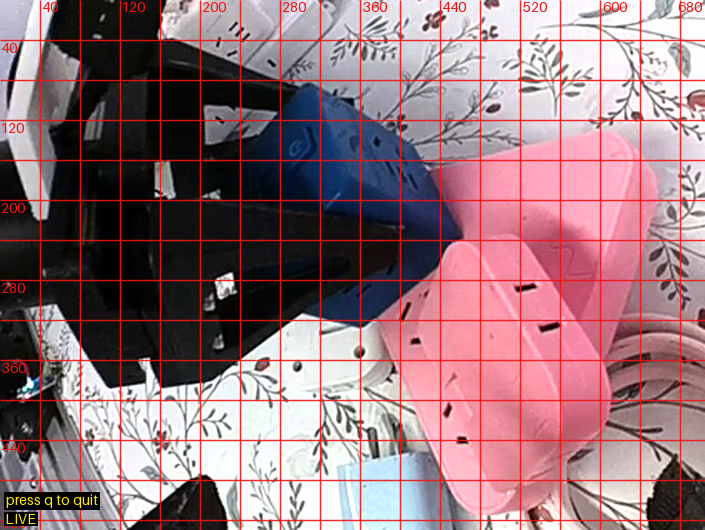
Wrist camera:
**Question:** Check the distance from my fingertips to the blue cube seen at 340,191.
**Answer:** 0.09 meters

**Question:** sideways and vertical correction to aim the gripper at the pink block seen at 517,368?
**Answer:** right: 0.02 meters, up: 0.00 meters

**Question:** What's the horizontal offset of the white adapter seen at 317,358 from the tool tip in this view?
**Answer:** left: 0.06 meters

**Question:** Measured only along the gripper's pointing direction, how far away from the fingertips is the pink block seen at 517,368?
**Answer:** 0.04 meters

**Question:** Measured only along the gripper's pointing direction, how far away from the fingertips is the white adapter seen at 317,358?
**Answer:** 0.15 meters

